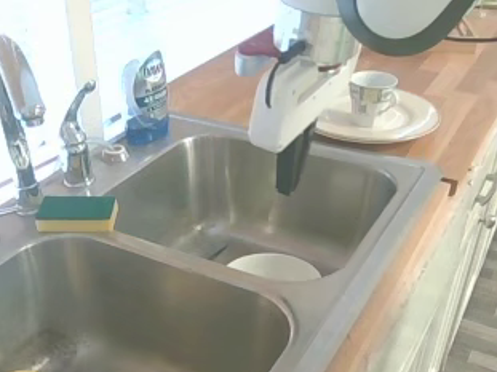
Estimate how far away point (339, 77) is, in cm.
71.5
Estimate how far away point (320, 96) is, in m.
0.680
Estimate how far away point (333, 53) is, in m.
0.620
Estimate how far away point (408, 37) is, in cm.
49.4
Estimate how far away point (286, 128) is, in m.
0.626
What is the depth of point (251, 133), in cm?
63.3
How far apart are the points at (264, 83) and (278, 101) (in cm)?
2.3
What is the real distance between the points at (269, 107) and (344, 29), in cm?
10.4
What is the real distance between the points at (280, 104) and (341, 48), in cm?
8.6
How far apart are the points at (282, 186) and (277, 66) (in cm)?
18.6
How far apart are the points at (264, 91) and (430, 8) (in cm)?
17.5
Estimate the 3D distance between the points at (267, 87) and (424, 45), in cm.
14.7
